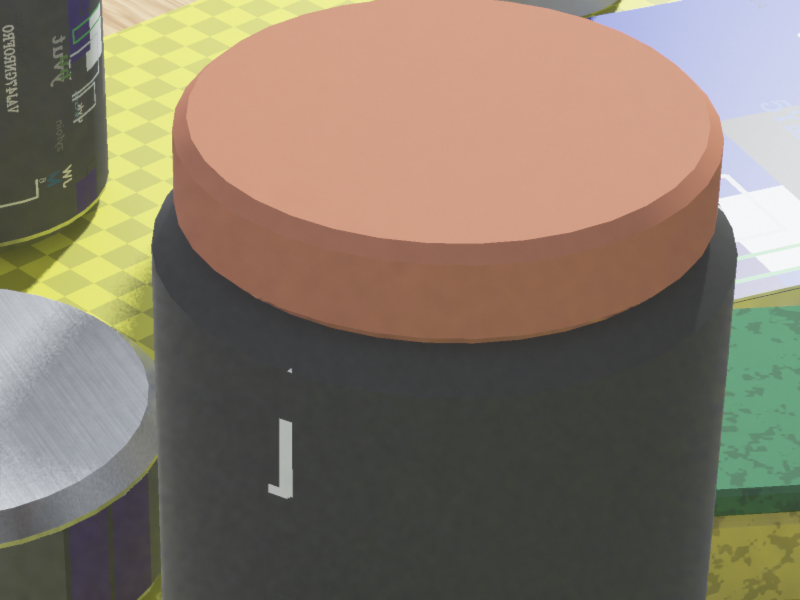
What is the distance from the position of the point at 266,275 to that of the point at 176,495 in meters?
0.047

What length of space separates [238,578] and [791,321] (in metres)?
0.198

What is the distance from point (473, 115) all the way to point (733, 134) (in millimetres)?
282

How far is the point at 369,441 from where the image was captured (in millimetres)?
378

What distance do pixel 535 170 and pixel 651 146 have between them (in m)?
0.017

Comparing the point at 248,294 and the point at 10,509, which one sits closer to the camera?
the point at 248,294

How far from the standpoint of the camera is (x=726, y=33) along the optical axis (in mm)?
714

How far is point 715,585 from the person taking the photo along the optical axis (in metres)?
0.531

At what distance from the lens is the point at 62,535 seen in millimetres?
503

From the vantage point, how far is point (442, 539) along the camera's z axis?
1.262 ft

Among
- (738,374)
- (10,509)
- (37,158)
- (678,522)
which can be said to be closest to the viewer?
(678,522)

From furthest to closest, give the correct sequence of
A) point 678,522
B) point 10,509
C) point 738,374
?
1. point 738,374
2. point 10,509
3. point 678,522

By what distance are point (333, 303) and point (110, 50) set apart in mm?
363

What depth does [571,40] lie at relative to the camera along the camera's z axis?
41.6 cm

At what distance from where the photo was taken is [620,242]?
14.66 inches

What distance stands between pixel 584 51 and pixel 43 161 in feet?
0.787

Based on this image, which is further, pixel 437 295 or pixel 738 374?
pixel 738 374

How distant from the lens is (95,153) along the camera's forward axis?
0.645 metres

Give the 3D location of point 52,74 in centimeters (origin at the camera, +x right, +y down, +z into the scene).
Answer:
(-7.5, -4.8, 62.2)

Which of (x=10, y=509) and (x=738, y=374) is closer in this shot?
(x=10, y=509)

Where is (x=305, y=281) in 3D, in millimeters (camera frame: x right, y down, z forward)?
(-12, -2, 373)

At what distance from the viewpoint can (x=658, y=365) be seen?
0.383 m

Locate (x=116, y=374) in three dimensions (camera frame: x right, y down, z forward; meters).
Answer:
(-0.052, 0.014, 0.535)
